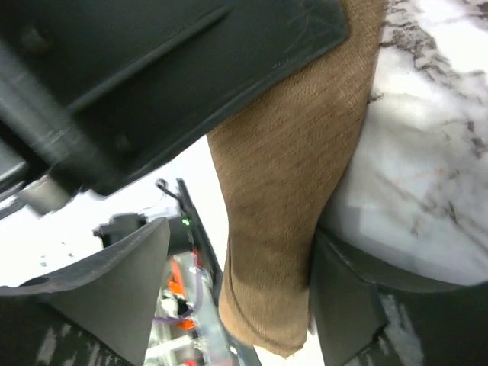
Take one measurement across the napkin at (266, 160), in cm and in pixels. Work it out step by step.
True size ≈ 5.1 cm
Endpoints: (209, 145), (339, 180)
Size in the image = √((339 - 209)² + (180 - 145)²) = 135 px
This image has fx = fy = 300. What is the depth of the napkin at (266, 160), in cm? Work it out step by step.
Distance from the camera = focal length × true size / size in the image = 300 × 5.1 / 135 = 11.3 cm
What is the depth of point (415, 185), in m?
0.088
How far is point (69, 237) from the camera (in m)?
0.383
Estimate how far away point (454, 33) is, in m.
0.069
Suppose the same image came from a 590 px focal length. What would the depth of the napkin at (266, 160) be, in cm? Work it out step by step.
Distance from the camera = focal length × true size / size in the image = 590 × 5.1 / 135 = 22.3 cm
